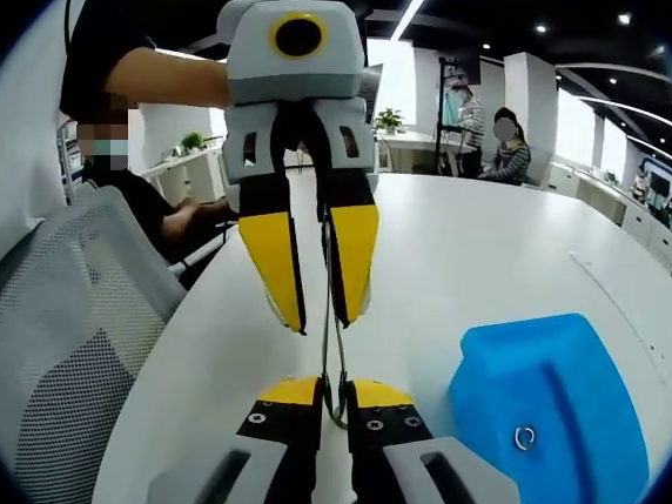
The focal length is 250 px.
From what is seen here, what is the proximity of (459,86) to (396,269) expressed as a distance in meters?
1.882

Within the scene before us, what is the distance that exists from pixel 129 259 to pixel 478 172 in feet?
8.085

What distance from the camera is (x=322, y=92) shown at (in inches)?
4.84

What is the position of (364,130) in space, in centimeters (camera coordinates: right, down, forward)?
(1.5, -6.6, 12.4)

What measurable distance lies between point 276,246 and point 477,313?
19.9cm

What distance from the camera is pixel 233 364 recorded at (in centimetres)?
16.5

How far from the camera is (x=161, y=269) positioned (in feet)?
0.737

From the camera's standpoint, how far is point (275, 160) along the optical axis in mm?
110

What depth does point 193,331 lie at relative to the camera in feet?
0.633

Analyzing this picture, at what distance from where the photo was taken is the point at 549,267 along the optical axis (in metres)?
0.255

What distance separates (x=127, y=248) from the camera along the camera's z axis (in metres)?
0.190

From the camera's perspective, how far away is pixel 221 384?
14.8cm

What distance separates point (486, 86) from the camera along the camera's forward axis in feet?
10.113

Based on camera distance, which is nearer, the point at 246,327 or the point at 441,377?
the point at 441,377

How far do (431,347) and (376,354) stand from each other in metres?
0.045

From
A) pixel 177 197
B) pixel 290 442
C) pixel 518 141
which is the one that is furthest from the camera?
pixel 177 197

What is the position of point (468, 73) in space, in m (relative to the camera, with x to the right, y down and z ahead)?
(0.914, -1.273, 1.221)

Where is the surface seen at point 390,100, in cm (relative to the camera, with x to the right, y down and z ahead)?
(91.5, -259.0, 359.2)

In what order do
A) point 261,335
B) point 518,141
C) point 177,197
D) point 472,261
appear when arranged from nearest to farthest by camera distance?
point 261,335, point 472,261, point 518,141, point 177,197

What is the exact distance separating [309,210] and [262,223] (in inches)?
13.71

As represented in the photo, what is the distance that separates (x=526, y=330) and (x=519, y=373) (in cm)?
4.6

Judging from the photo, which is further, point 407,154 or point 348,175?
point 407,154

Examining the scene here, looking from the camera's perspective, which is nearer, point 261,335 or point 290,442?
point 290,442
